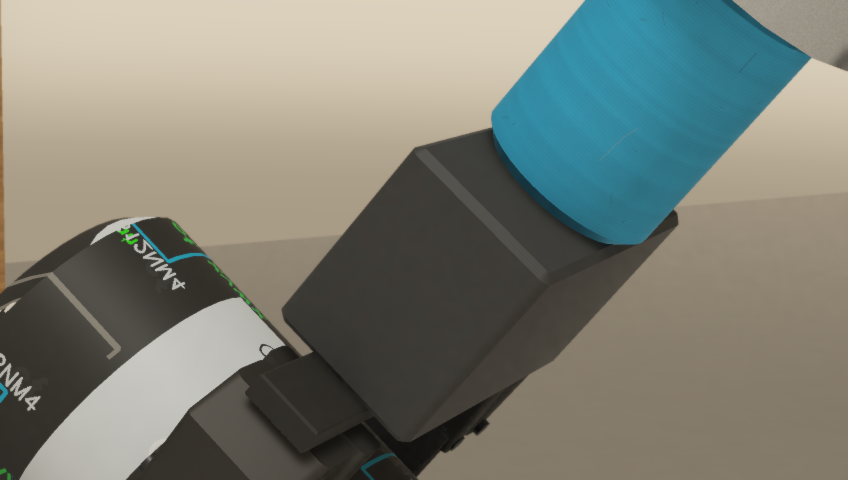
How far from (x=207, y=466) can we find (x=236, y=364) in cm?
5.9

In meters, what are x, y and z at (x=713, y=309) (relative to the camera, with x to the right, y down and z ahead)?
(0.622, 0.149, 4.272)

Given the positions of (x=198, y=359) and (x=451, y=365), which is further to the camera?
(x=198, y=359)

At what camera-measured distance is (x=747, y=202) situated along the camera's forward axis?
5474 millimetres

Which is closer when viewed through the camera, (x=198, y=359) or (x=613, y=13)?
(x=613, y=13)

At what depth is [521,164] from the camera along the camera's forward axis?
0.389 meters

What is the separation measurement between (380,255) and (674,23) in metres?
0.071

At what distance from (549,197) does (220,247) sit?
4.367 metres

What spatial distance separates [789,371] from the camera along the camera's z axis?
380.9cm

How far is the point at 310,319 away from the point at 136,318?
0.058 metres

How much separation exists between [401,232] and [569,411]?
3159mm

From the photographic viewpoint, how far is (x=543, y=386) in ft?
12.009

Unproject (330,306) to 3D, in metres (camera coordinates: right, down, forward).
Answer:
(-0.018, 0.013, 0.388)

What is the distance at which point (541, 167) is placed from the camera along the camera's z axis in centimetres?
38.7

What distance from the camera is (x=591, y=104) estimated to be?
38.0 centimetres

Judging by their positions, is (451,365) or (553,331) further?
(553,331)

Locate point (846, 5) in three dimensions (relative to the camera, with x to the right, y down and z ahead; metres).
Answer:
(0.076, -0.042, 0.359)

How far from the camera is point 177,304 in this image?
1.436 ft

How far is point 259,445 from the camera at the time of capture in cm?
37.6

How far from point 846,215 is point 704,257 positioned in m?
0.733

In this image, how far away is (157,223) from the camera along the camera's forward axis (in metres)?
0.455
